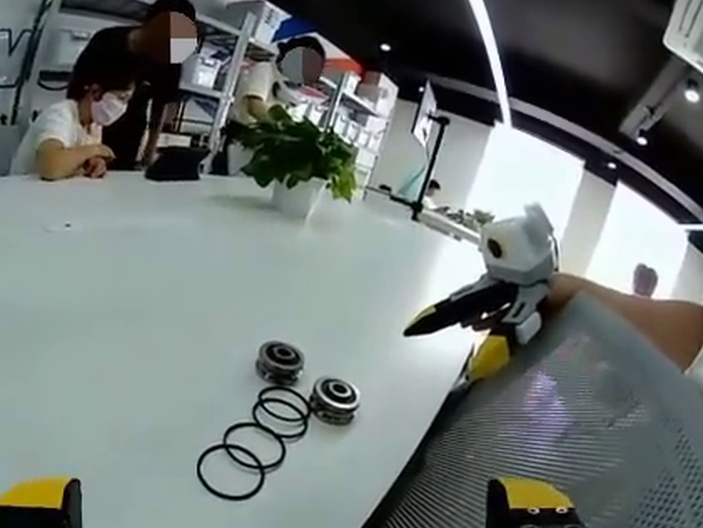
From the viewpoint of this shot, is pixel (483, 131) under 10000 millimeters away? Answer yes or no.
Yes
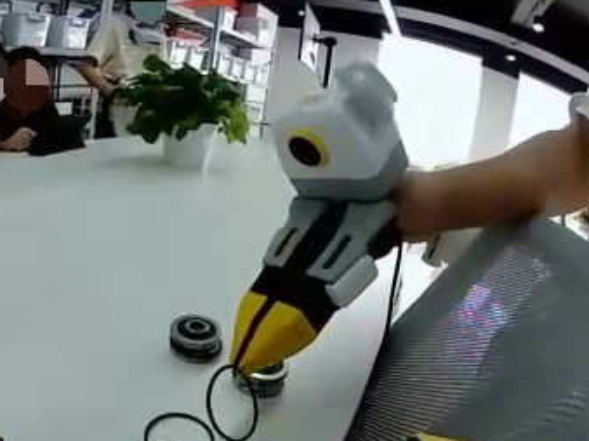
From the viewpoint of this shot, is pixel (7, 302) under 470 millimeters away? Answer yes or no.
Yes
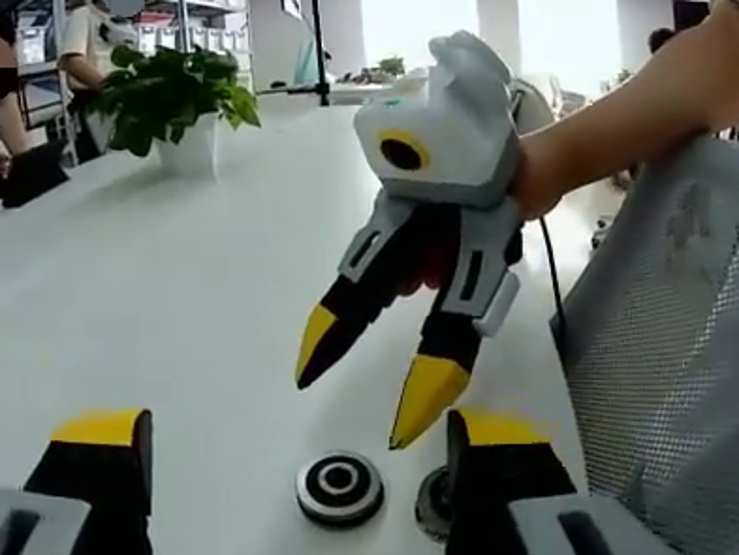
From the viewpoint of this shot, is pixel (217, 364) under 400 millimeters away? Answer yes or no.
Yes
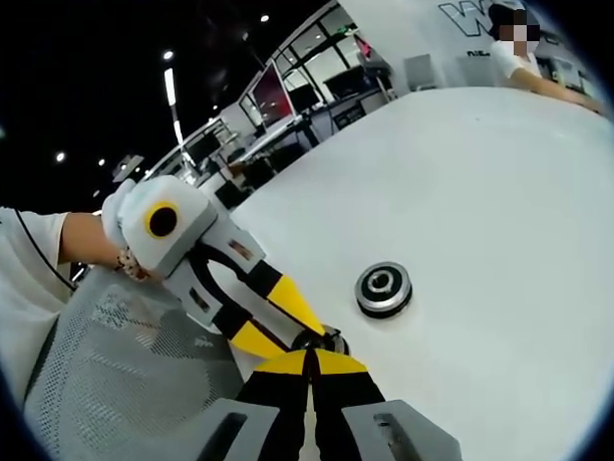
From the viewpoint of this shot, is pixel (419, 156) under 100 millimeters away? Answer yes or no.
No
